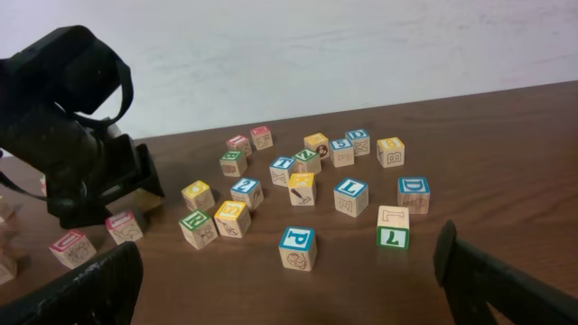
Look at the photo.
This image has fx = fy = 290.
Measured along the approach axis, the fingertips are short of the yellow-topped cube @ x=302, y=181 by 9.9 inches.
The distance from the fingertips to the green block @ x=392, y=236 is 8.8 inches.
Moving straight along its axis, the tool tip reaches the level of the green-faced cube @ x=197, y=225 after 7.8 inches.
In the photo, the yellow-topped cube @ x=302, y=181 is found to the right of the gripper.
Horizontally, the green-faced cube @ x=197, y=225 is offset from the gripper to the left.
